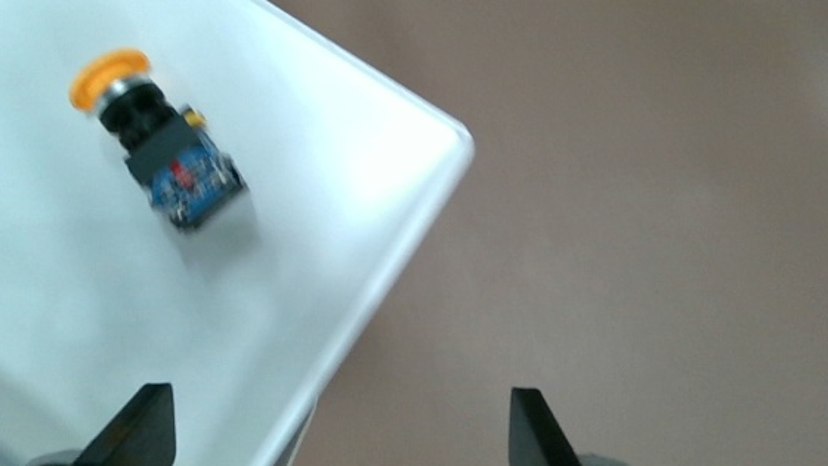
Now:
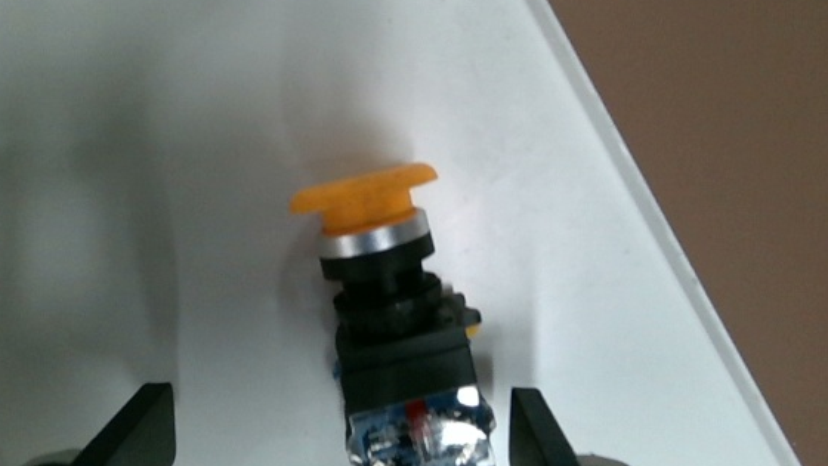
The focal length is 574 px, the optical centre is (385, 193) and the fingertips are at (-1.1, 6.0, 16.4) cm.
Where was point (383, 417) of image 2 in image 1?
[162, 180]
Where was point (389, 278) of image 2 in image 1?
[132, 108]
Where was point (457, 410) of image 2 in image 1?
[197, 157]
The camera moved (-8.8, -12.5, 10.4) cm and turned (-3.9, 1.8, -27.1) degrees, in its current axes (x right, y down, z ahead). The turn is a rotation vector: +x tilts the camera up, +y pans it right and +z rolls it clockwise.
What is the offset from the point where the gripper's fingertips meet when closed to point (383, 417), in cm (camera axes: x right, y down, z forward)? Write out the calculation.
Match in image 1: (162, 180)
Lens distortion: small
Without the rotation = (162, 180) rotated by (3.9, -1.8, 27.1) degrees = (180, 35)
Disparity in y = 35 − 417 = -382 px
Pixels from centre = 35 − 193 = -158 px
Depth = (focal length × move down − pixels from centre × move ahead) ÷ disparity = (574 × (-12.5) − (-158) × 10.4) ÷ (-382) = (-7175 − (-1643.2)) ÷ (-382) = -5531.8 ÷ (-382) = 14.5 cm
Right of the camera = (x − centre x) × depth ÷ focal length = (383 − 385) × 14.5 ÷ 574 = -0.1 cm
Down from the camera = (y − centre y) × depth ÷ focal length = (417 − 193) × 14.5 ÷ 574 = 5.7 cm
From the fingertips = (right, down, depth) − fingertips = (-0.1, 5.7, 14.5) − (-1.1, 6.0, 16.4) = (1.0, -0.3, -1.9) cm
Would closing now pinch that exact spot? yes
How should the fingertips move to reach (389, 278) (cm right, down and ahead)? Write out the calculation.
Match in image 1: (132, 108)
Lens distortion: small
Without the rotation = (132, 108) rotated by (3.9, -1.8, 27.1) degrees = (184, -47)
Disparity in y = -47 − 278 = -325 px
Pixels from centre = -47 − 193 = -240 px
Depth = (focal length × move down − pixels from centre × move ahead) ÷ disparity = (574 × (-12.5) − (-240) × 10.4) ÷ (-325) = (-7175 − (-2496)) ÷ (-325) = -4679 ÷ (-325) = 14.4 cm
Right of the camera = (x − centre x) × depth ÷ focal length = (389 − 385) × 14.4 ÷ 574 = 0.1 cm
Down from the camera = (y − centre y) × depth ÷ focal length = (278 − 193) × 14.4 ÷ 574 = 2.1 cm
From the fingertips = (right, down, depth) − fingertips = (0.1, 2.1, 14.4) − (-1.1, 6.0, 16.4) = (1.2, -3.9, -2.0) cm
Would closing now pinch that exact spot? no
